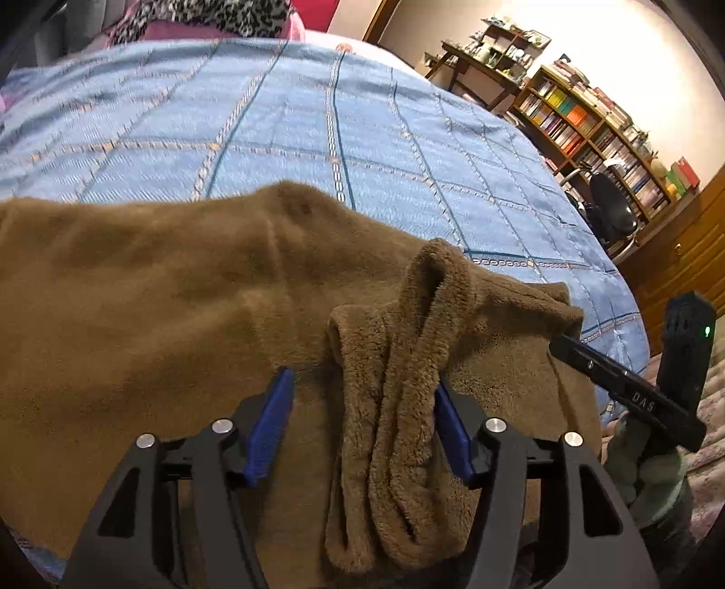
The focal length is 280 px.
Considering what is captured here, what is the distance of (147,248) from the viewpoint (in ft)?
0.411

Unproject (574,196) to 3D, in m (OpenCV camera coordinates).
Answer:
(1.622, -0.779, 1.529)

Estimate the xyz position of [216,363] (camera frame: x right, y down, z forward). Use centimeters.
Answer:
(-6.7, 3.0, 11.7)

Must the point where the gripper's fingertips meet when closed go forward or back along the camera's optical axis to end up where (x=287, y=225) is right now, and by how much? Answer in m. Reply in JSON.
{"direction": "forward", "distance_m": 0.032}

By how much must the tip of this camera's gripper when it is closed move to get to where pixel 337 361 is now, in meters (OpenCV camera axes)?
(-0.010, -0.004, 0.005)

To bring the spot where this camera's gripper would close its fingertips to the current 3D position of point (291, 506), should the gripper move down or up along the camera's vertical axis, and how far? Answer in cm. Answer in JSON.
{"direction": "down", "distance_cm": 5.8}

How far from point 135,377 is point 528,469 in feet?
0.521

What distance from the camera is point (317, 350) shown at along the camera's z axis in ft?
0.455

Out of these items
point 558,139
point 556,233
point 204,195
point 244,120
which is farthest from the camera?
point 558,139

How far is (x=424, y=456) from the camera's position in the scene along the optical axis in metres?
0.096

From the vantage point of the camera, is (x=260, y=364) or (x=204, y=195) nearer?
(x=260, y=364)

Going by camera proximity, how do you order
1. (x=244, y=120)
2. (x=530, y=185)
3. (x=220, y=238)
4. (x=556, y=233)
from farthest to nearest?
(x=530, y=185) > (x=556, y=233) > (x=244, y=120) > (x=220, y=238)

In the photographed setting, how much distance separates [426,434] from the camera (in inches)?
3.80

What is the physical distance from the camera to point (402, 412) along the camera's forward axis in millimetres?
101

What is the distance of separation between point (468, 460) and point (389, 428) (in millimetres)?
45

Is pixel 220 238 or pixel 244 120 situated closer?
pixel 220 238

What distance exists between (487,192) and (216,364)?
1.432 feet

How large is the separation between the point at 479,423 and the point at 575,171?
68.64 inches

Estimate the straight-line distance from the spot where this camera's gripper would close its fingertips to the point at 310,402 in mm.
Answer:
27

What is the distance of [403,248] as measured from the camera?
18.9cm

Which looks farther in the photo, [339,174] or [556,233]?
[556,233]

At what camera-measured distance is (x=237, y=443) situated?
68mm

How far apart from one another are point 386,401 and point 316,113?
379 mm

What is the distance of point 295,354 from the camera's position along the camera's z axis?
0.133m

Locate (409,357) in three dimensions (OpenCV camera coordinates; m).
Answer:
(0.021, 0.024, 0.112)

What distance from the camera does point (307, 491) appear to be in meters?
0.104

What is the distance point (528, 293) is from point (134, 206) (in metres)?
0.271
